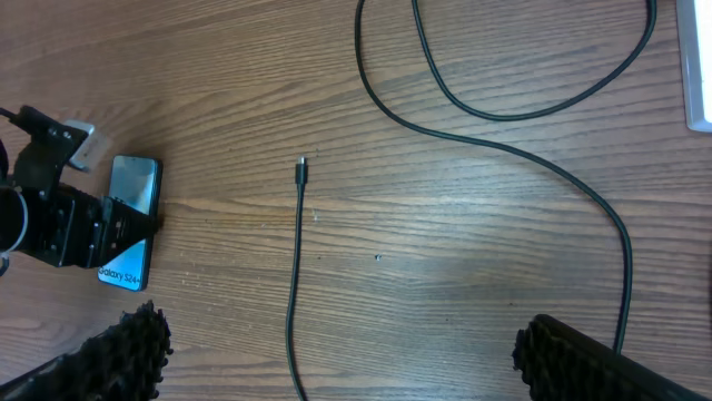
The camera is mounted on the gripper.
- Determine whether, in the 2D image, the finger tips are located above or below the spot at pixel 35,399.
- above
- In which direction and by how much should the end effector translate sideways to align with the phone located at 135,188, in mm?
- left by 260 mm
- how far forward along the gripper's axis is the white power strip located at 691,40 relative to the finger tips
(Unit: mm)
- roughly 205 mm
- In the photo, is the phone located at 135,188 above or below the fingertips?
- above
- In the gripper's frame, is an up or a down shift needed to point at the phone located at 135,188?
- down
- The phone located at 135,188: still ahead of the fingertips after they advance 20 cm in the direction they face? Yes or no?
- yes
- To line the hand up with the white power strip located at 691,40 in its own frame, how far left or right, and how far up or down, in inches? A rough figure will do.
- right by 9 in, up by 3 in
